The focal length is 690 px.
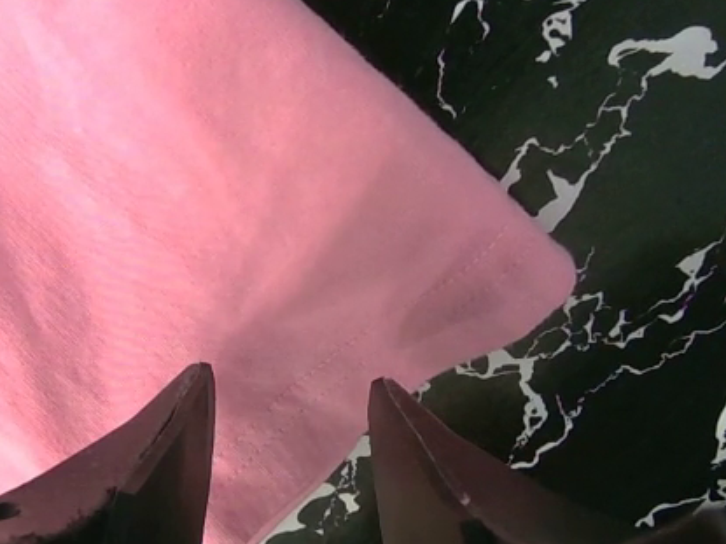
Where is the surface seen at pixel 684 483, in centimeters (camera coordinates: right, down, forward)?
(8.9, 5.9, 19.5)

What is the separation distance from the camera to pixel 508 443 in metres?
0.18

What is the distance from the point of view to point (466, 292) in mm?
155

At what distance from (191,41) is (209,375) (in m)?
0.07

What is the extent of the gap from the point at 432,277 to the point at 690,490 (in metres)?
0.11

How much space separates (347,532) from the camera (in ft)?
0.65

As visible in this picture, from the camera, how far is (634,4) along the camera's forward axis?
5.47 inches

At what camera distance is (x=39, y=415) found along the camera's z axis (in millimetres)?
157

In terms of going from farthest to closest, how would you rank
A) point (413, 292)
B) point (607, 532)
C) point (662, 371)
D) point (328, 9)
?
point (662, 371) > point (413, 292) > point (328, 9) > point (607, 532)

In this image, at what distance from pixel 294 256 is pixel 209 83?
1.59 inches

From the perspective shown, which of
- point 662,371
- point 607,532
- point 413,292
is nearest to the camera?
point 607,532

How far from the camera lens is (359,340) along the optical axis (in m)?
0.16

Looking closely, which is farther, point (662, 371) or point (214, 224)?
point (662, 371)

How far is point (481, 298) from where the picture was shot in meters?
0.15

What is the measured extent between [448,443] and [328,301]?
0.06 m

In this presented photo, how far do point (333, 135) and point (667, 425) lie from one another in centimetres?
11.8

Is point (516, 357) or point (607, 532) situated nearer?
point (607, 532)

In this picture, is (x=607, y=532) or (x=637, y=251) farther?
(x=637, y=251)

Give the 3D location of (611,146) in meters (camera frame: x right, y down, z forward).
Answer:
(0.052, -0.026, 0.151)

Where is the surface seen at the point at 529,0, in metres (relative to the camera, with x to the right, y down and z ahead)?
(0.032, -0.052, 0.137)

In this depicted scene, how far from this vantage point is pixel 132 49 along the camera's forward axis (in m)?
0.13

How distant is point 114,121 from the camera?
0.14 meters

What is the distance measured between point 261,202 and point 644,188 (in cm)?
8.3
